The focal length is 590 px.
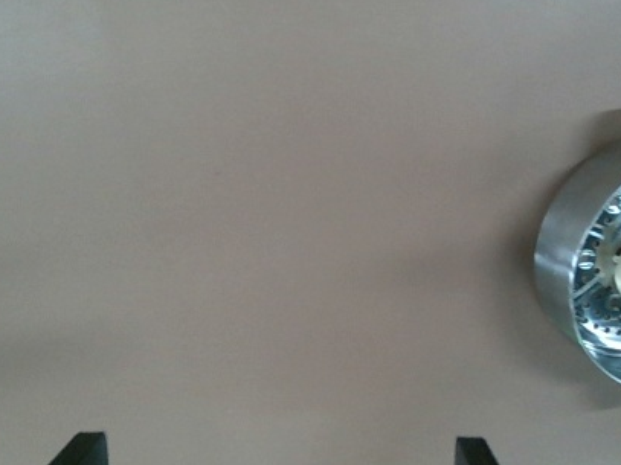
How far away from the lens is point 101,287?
21.95 inches

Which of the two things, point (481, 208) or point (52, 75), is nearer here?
point (52, 75)

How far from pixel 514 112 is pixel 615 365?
271 millimetres

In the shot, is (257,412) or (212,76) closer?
(212,76)

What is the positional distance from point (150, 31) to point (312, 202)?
0.202 m

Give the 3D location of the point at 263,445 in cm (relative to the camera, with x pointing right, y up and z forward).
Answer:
(-4.9, -22.3, 61.6)

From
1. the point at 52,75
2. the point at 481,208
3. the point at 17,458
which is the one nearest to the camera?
the point at 52,75

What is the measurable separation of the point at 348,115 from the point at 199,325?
245 millimetres

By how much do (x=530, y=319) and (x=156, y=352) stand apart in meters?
0.376

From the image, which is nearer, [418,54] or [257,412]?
[418,54]

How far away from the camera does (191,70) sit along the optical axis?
1.670ft

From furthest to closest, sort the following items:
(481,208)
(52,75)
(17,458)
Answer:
(17,458) > (481,208) > (52,75)

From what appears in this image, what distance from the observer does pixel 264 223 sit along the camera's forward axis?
1.805ft

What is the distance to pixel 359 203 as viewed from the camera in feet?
1.806

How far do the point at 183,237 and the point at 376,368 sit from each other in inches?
9.17

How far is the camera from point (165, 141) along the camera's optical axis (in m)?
0.524

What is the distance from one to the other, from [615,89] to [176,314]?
18.24 inches

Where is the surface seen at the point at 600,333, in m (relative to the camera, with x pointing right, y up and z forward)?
(0.302, -0.105, 0.604)

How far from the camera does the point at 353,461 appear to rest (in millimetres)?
629

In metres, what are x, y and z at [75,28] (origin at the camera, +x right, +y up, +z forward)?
(-0.195, 0.170, 0.495)

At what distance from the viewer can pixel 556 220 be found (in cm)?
53.9

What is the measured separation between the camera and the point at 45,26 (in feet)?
1.617

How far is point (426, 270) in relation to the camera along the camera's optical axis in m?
0.574
